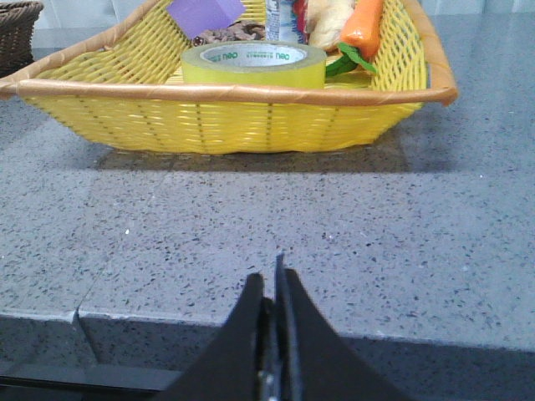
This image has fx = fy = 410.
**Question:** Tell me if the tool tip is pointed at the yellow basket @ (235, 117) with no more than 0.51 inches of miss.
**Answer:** no

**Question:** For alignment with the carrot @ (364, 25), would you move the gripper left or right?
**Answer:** right

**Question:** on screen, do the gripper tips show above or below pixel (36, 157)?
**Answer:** below

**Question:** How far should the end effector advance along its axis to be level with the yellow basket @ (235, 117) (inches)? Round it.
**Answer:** 7

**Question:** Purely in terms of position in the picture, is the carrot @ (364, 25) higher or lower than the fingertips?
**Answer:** higher

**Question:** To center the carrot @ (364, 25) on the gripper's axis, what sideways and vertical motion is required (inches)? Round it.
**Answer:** 4 right; 3 up

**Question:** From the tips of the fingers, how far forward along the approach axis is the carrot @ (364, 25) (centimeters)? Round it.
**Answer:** 35

